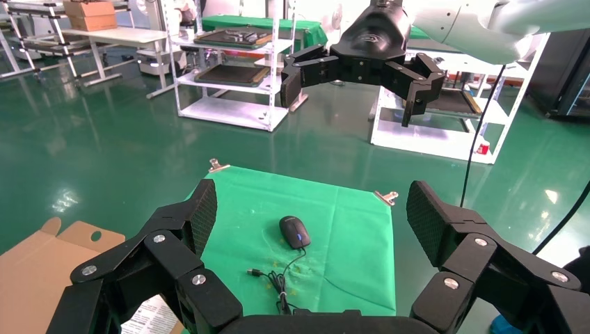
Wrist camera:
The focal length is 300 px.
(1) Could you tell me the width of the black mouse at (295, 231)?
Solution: My estimate is 56 mm.
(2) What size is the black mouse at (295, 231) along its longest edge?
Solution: Best guess, 83 mm.
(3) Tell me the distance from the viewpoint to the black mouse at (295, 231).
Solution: It's about 718 mm away.
